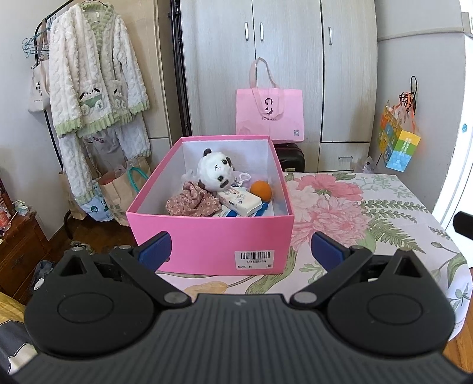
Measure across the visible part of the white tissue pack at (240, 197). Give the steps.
Actual size ≈ 4.7 cm
Edges: (232, 210), (246, 189)
Size in the image = sqrt((246 - 232)^2 + (210 - 189)^2) = 25 px
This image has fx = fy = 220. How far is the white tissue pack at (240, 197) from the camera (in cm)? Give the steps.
Distance = focal length * actual size / size in the image = 220 * 4.7 / 25 = 41.4 cm
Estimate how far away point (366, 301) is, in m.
0.052
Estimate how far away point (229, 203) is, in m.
0.390
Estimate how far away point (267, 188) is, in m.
0.421
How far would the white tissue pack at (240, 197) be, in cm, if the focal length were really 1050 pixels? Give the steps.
Distance = focal length * actual size / size in the image = 1050 * 4.7 / 25 = 197.4 cm
